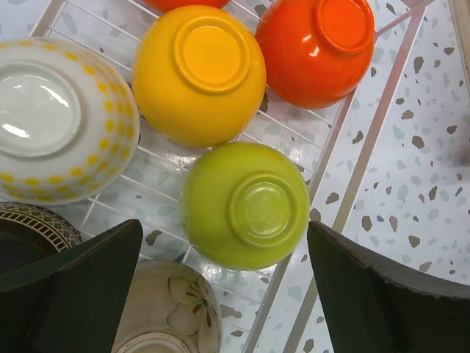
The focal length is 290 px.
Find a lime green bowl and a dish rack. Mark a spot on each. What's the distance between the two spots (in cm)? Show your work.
Lime green bowl: at (245, 204), depth: about 19.4 cm
Dish rack: at (110, 27), depth: about 26.9 cm
Gap across the image: about 20.5 cm
Depth gap = 26.9 - 19.4 = 7.5 cm
Distance = sqrt(gap across the image^2 + depth gap^2) = sqrt(20.5^2 + 7.5^2) = 21.8 cm
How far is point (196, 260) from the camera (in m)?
0.287
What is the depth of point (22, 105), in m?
0.159
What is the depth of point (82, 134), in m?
0.172
